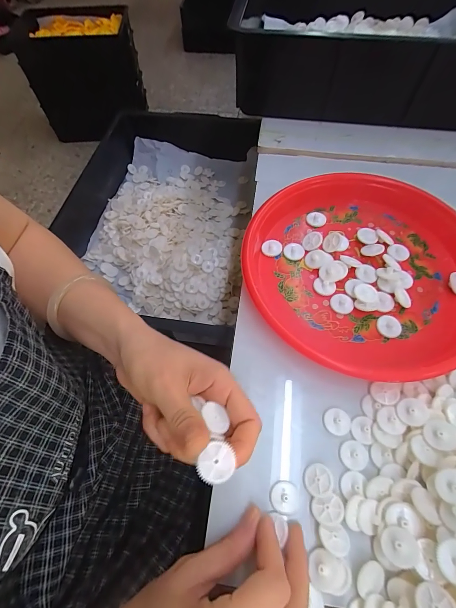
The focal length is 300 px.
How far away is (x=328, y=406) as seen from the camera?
0.252 m

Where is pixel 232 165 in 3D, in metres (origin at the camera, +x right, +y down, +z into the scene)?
(0.011, -0.320, 0.690)

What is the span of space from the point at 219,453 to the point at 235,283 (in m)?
0.369

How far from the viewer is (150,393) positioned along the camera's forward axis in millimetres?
196

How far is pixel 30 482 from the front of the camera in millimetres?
197

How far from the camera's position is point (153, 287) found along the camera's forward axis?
518 mm

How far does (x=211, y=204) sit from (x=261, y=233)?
0.351 meters

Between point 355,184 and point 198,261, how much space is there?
262 millimetres

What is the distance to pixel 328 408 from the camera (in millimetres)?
251

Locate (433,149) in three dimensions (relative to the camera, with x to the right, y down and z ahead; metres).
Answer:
(0.279, -0.210, 0.405)

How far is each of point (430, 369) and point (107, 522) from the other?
33.2cm

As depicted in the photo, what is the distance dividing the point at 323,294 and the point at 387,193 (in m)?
0.142

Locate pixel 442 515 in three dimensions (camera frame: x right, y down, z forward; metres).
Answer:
(0.141, 0.139, 0.197)

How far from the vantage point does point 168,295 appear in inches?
19.98

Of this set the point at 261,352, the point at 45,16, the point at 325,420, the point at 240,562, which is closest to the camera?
the point at 240,562

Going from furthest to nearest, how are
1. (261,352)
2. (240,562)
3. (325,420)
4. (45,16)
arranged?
(45,16), (261,352), (325,420), (240,562)

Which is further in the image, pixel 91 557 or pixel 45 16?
pixel 45 16

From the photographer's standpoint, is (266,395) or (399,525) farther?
(266,395)

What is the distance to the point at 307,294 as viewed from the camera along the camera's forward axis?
0.303m

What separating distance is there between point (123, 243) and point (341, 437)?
0.492m

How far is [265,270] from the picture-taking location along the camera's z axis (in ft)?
1.054

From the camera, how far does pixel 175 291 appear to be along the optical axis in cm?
50.2

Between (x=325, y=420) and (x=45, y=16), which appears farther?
(x=45, y=16)
